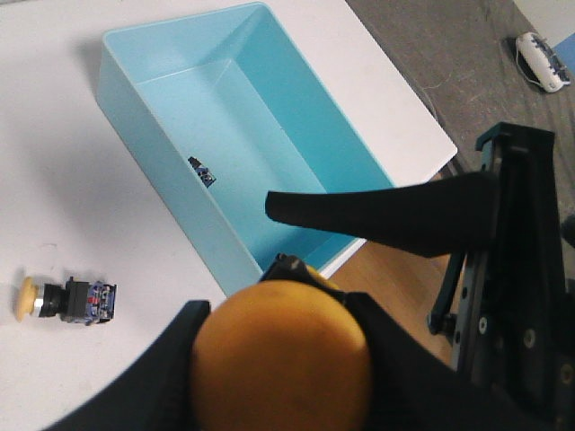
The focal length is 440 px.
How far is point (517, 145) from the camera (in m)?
0.191
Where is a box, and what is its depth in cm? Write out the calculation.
Location: (214, 89)
Endpoints: (157, 190), (318, 81)
Apparent span = √((318 − 157)² + (190 − 81)²) = 194 px
Physical span ≈ 25.1 cm
Depth = focal length × physical span ÷ apparent span = 440 × 25.1 ÷ 194 = 56.9 cm
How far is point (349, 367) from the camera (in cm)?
9.5
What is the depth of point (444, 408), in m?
0.074
